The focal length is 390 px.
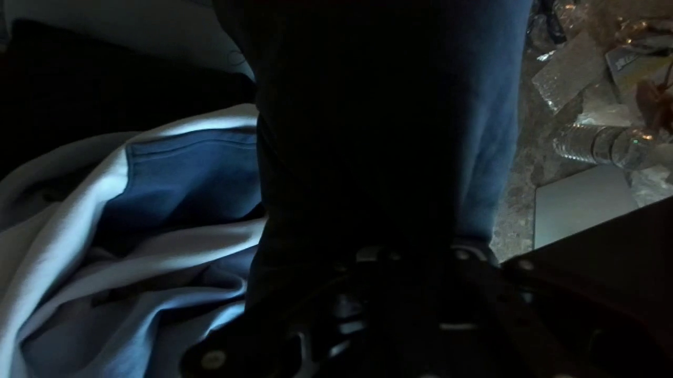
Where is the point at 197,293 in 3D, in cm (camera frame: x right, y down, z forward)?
(-15.0, 10.8, 40.9)

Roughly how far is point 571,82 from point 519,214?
24.8 cm

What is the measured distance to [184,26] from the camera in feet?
2.315

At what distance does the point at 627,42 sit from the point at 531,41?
0.152 metres

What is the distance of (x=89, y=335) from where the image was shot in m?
0.377

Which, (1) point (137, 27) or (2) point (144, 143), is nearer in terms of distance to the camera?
(2) point (144, 143)

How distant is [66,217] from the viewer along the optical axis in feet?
1.185

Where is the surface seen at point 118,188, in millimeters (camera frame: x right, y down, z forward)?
(-222, -3, 387)

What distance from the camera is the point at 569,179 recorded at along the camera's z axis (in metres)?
0.705

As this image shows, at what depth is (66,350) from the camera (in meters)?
0.368

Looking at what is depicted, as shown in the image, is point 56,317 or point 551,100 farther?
point 551,100

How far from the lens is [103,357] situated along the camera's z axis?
359 mm

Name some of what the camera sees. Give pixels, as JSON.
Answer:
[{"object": "pillow", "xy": [363, 131]}]

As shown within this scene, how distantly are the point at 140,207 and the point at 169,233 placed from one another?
0.045 m

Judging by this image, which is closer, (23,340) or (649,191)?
(23,340)

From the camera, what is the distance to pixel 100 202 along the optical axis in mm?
389

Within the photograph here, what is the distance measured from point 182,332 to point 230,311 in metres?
0.050

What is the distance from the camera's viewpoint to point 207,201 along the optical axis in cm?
47.0
